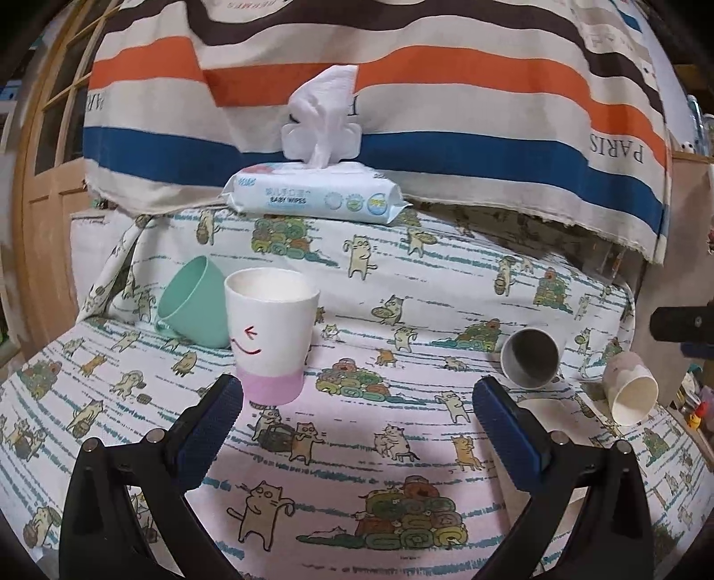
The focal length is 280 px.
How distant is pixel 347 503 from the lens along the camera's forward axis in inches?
5.76

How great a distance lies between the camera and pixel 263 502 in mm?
134

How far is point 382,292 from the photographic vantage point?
1.083 ft

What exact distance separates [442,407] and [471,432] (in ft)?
0.136

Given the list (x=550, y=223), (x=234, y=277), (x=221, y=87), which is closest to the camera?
(x=234, y=277)

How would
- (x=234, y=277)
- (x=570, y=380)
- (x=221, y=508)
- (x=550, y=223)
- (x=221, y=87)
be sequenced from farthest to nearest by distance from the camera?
1. (x=550, y=223)
2. (x=570, y=380)
3. (x=221, y=87)
4. (x=234, y=277)
5. (x=221, y=508)

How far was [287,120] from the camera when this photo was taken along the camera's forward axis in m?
0.317

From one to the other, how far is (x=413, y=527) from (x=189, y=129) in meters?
0.460

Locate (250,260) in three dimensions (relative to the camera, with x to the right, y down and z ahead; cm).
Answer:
(-13.3, -4.7, 32.5)

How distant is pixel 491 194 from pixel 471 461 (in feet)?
1.123

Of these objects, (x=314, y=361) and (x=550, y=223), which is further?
(x=550, y=223)

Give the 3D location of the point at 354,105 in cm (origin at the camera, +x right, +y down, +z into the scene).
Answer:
(-0.2, -27.0, 31.5)

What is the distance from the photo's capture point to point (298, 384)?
239 millimetres

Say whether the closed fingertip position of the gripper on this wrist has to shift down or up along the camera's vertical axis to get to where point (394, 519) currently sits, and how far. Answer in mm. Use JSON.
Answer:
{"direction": "down", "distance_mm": 112}

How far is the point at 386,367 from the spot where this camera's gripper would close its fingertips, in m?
0.185

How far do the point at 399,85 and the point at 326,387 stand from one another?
1.292ft

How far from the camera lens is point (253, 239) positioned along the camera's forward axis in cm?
31.5

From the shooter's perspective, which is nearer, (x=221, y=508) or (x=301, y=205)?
(x=221, y=508)

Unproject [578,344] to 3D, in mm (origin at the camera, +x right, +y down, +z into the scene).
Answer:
(415, 87, 383)

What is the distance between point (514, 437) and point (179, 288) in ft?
1.169

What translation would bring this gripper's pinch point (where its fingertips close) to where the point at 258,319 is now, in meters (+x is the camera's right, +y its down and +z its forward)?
(-0.069, -0.020, 0.055)

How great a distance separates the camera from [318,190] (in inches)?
11.26

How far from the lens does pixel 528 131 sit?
27.2 cm

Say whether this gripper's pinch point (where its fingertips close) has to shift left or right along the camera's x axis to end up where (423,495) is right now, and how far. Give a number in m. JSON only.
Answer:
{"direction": "right", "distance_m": 0.049}

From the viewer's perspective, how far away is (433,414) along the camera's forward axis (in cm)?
24.4

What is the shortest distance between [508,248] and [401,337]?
23.0cm
